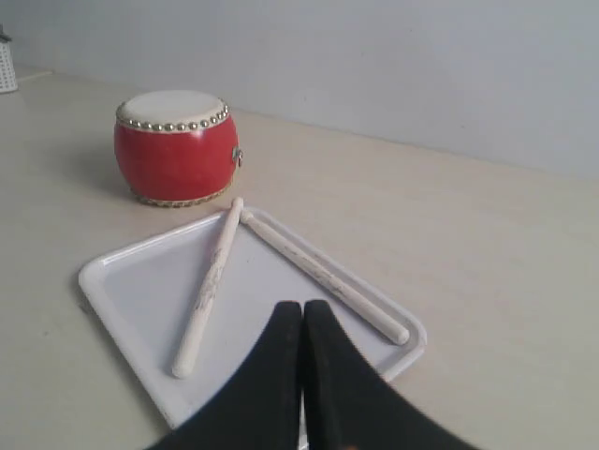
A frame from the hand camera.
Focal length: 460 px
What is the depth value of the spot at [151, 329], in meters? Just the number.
0.366
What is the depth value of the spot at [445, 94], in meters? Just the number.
0.638
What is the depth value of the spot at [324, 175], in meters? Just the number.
0.609
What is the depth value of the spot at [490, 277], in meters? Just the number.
0.436
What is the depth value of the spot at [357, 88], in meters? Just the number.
0.695
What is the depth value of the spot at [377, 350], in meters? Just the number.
0.355
